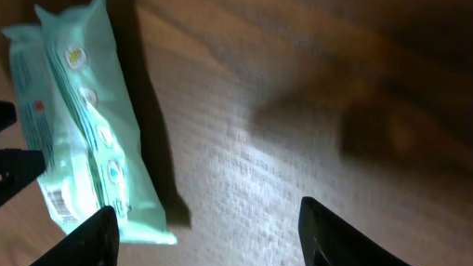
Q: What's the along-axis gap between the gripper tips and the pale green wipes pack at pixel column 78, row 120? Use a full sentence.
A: The remaining forward travel before the fingers are even with the pale green wipes pack at pixel column 78, row 120 is 0.060 meters.
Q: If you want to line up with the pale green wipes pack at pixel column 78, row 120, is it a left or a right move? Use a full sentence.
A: Relative to my fingers, the pale green wipes pack at pixel column 78, row 120 is on my left.
